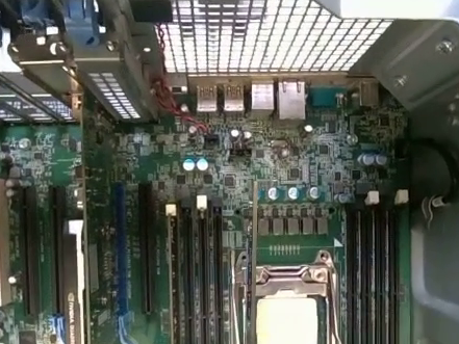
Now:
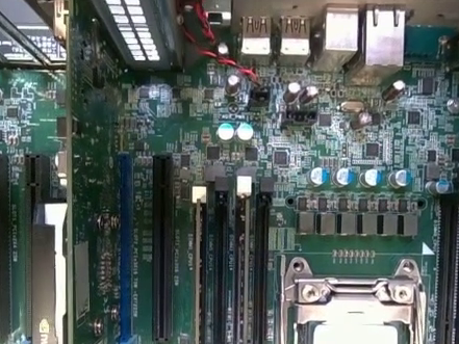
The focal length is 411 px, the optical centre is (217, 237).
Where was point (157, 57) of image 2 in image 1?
[138, 116]
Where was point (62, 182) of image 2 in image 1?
[79, 206]
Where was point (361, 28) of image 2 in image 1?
[276, 94]
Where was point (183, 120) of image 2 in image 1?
[159, 157]
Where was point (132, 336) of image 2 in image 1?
[128, 311]
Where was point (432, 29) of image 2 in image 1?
[330, 89]
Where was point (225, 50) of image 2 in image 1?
[185, 109]
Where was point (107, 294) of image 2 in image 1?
[109, 280]
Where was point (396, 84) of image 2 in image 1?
[306, 128]
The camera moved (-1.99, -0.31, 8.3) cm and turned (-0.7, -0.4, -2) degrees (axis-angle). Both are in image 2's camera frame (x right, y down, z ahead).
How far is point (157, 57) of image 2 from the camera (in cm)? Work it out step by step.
In image 1: (138, 116)
Lens distortion: small
Corrected for the turn = (138, 116) rotated by (0.7, 0.4, 2) degrees = (145, 108)
Shift in y = 108 − 57 = 51 px
Pixels from centre = 108 − 237 = -129 px
Depth = (focal length × move down − pixels from centre × move ahead) / shift = (411 × (-0.31) − (-129) × 8.3) / 51 = (-127.41 − (-1070.7)) / 51 = 943.29 / 51 = 18.5 cm
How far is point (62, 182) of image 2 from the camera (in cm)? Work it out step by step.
In image 1: (79, 206)
Lens distortion: small
Corrected for the turn = (79, 206) rotated by (0.7, 0.4, 2) degrees = (83, 196)
Shift in x = 83 − 62 = 21 px
Pixels from centre = 83 − 217 = -134 px
Depth = (focal length × move right − pixels from centre × move ahead) / shift = (411 × (-1.99) − (-134) × 8.3) / 21 = (-817.89 − (-1112.2)) / 21 = 294.31 / 21 = 14.0 cm
